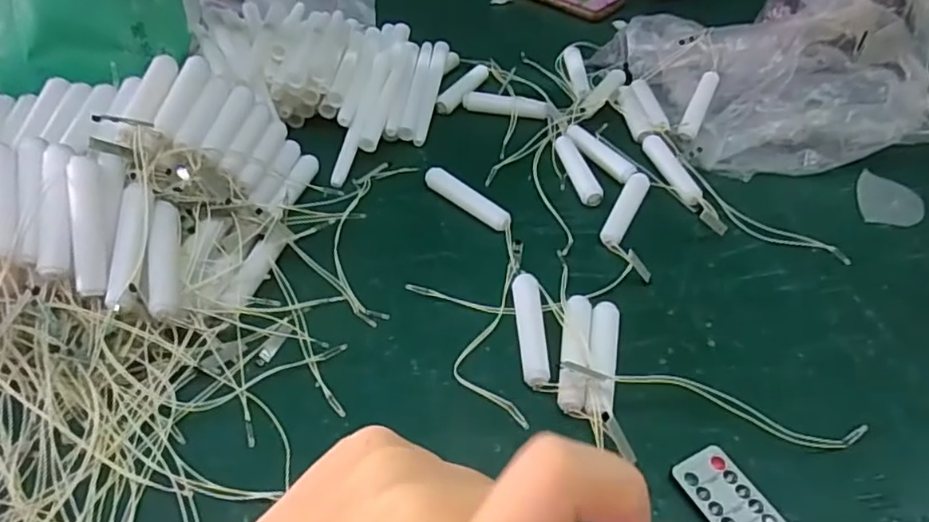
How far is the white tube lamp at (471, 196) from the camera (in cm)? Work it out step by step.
Edges: (425, 172), (509, 226)
Real size ≈ 8.5 cm
Size in pixels = sqrt((509 - 425)^2 + (226 - 172)^2) = 100 px
Focal length ≈ 620 px
Distance from the camera = focal length * real size / size in pixels = 620 * 8.5 / 100 = 52.7 cm
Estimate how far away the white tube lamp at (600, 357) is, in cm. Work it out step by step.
Edges: (607, 300), (599, 413)
Real size ≈ 7.6 cm
Size in pixels = sqrt((607 - 599)^2 + (413 - 300)^2) = 113 px
Distance from the camera = focal length * real size / size in pixels = 620 * 7.6 / 113 = 41.7 cm
